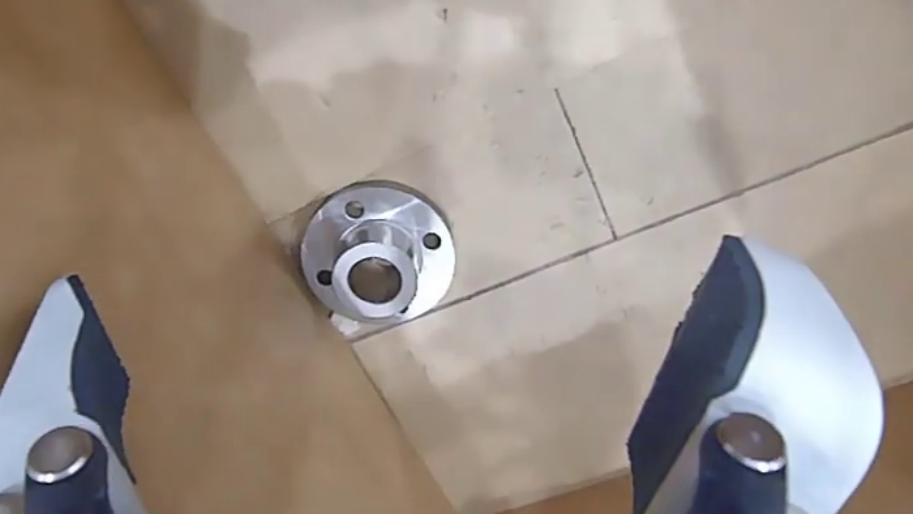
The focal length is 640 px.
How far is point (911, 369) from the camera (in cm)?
26.0
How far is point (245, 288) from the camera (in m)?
0.20
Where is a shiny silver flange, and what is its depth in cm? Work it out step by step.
Location: (377, 252)
Edges: (302, 272), (451, 235)
Apparent size = √((451 - 302)² + (272 - 235)²) = 154 px
True size ≈ 5.6 cm
Depth = focal length × true size / apparent size = 640 × 5.6 / 154 = 23.3 cm
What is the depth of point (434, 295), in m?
0.24
